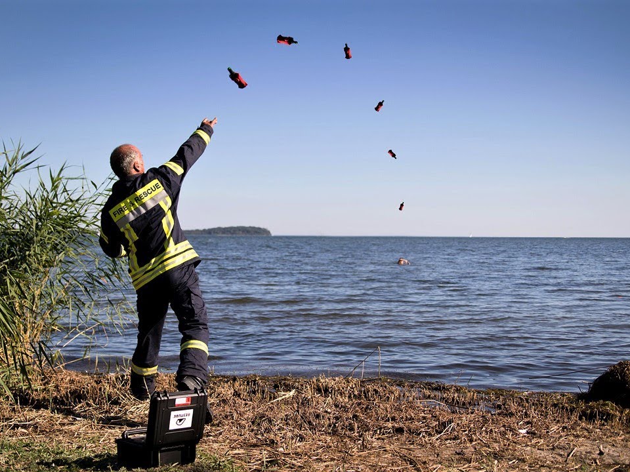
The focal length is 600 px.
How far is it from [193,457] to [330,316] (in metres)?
10.2

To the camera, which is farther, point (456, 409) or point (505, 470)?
point (456, 409)

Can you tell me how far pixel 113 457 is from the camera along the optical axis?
3.65m

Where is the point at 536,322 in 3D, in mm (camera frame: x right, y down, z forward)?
(4657, 1830, 12583)

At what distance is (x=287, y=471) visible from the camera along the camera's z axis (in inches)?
137

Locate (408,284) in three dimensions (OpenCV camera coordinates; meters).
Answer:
(3.49, 1.83, 22.28)

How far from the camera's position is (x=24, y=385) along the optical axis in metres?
4.79

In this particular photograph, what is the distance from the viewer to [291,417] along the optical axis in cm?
445

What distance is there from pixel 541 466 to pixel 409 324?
8.75 meters

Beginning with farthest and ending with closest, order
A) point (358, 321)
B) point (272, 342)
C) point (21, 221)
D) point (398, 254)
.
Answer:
point (398, 254), point (358, 321), point (272, 342), point (21, 221)

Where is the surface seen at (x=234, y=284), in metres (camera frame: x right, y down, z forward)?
(-3.01, 1.83, 22.34)

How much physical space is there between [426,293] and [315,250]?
50.1 meters

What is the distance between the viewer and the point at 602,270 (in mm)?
32810

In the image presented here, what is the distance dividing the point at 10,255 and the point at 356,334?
7.33 m

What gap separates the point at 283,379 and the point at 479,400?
2052mm

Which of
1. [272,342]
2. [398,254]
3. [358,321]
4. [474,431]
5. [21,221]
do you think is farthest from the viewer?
[398,254]

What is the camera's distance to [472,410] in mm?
4869

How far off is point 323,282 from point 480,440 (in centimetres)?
1950

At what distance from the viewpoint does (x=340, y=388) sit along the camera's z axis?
18.0 feet

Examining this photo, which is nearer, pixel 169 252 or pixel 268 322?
pixel 169 252

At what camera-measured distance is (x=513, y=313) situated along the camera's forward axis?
14099 mm

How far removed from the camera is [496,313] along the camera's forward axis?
14096 millimetres

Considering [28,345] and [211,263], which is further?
[211,263]
